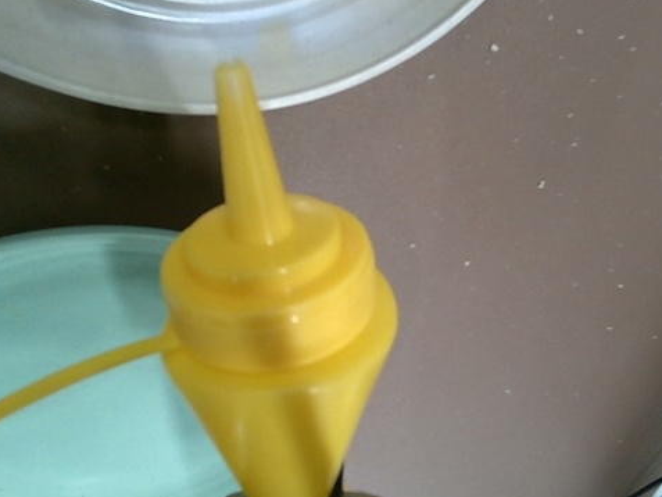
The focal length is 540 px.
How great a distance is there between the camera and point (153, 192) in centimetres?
18.0

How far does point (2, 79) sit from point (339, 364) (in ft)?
0.39

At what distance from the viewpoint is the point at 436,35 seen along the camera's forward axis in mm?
153

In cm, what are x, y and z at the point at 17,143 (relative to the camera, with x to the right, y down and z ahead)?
(-9.0, -3.0, 15.8)

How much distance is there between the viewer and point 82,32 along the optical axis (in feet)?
0.45

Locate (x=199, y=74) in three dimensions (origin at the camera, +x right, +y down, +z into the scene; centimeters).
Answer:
(-3.5, -4.6, 14.6)

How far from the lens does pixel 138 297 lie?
0.640ft

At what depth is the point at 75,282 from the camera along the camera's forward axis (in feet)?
0.60

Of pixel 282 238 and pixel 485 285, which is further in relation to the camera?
pixel 485 285

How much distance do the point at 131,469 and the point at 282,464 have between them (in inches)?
6.79

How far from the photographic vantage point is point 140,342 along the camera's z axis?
205mm

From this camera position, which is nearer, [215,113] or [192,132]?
[215,113]

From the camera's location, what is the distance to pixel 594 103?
21.9 centimetres

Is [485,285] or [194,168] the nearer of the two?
[194,168]

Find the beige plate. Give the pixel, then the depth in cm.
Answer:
(322,38), 15.5 cm

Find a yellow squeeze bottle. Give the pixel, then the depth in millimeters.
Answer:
(281, 317), 108 millimeters

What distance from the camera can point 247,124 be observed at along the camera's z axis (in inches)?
5.02

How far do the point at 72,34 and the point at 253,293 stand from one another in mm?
82

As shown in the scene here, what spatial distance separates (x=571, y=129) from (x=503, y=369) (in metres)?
0.15
